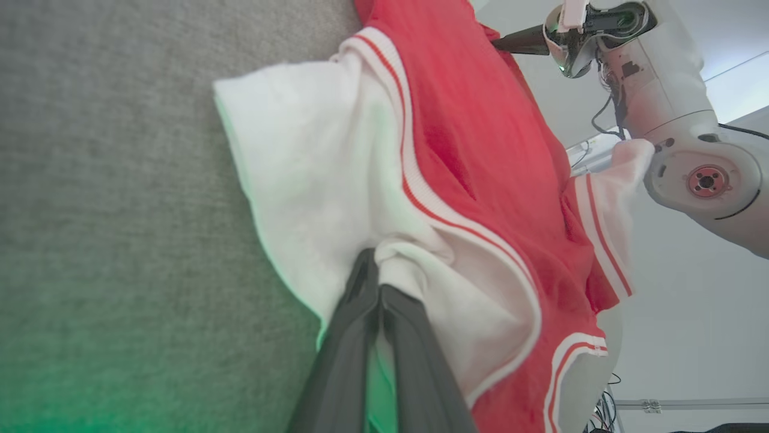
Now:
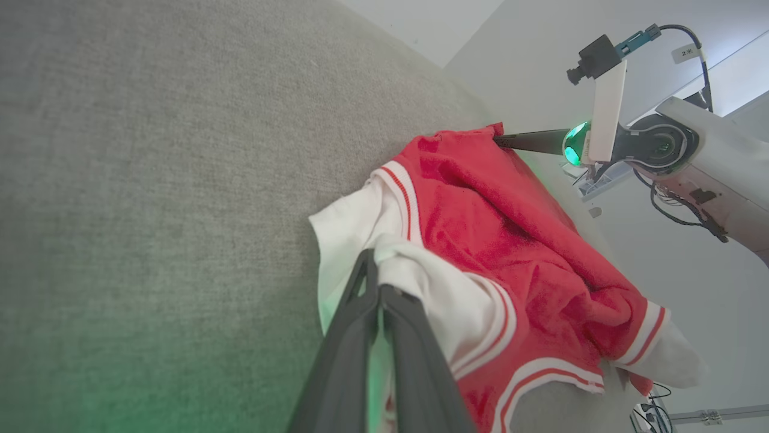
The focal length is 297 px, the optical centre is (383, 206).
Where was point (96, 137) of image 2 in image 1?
out of view
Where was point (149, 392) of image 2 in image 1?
[134, 293]
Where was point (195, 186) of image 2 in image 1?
[215, 38]
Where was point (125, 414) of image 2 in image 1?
[96, 318]
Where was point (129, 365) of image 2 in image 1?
[107, 252]
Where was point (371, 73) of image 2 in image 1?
out of view
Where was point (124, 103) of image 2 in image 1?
out of view
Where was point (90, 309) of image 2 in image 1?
[54, 162]
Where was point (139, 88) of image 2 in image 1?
out of view
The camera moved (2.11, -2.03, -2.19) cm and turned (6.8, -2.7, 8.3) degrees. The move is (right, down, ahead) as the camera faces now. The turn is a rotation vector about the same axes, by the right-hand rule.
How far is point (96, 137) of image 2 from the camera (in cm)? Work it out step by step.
Match in image 1: out of view, so can't triangulate
Depth ≈ 9.0 cm
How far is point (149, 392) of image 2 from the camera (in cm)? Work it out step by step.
Match in image 1: (134, 293)
Lens distortion: too large to triangulate
Depth ≈ 7.5 cm
